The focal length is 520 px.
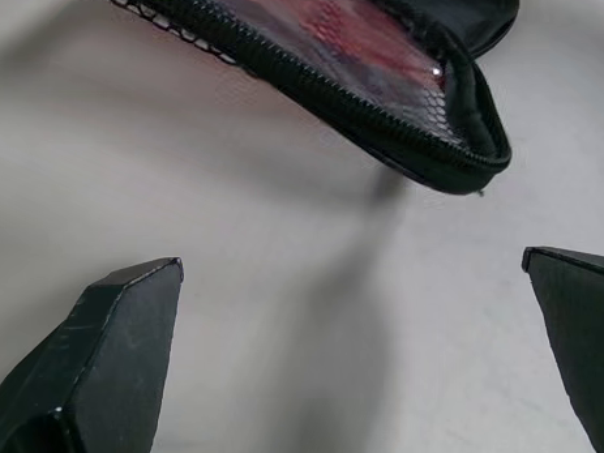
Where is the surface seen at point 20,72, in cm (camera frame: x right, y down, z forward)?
(-8.2, -4.5, 14.6)

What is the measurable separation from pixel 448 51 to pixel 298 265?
0.103 meters

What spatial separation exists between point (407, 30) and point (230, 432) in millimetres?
156

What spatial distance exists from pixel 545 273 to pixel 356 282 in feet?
0.173

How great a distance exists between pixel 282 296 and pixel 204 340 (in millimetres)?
23

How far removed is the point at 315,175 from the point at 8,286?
8.6 cm

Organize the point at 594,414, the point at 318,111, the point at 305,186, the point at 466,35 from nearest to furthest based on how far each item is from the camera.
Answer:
the point at 594,414, the point at 318,111, the point at 305,186, the point at 466,35

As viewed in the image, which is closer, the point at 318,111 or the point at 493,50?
the point at 318,111

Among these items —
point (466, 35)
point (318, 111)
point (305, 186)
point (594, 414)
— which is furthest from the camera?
point (466, 35)

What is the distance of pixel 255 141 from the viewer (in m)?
0.155

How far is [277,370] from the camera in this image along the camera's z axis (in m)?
0.119

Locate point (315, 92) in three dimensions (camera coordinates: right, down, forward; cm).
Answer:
(0.3, -2.8, 10.5)

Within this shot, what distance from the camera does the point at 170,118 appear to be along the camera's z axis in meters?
0.150

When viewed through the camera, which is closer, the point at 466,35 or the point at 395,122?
the point at 395,122

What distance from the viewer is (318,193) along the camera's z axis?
15.2cm

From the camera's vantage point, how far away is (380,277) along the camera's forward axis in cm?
14.2

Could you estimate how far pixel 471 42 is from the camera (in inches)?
8.69

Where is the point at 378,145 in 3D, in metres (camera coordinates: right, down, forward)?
(0.017, -0.018, 0.112)

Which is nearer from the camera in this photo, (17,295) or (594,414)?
(594,414)

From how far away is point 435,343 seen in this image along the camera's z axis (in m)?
0.135

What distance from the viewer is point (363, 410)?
119 mm

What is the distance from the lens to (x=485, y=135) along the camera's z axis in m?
0.136
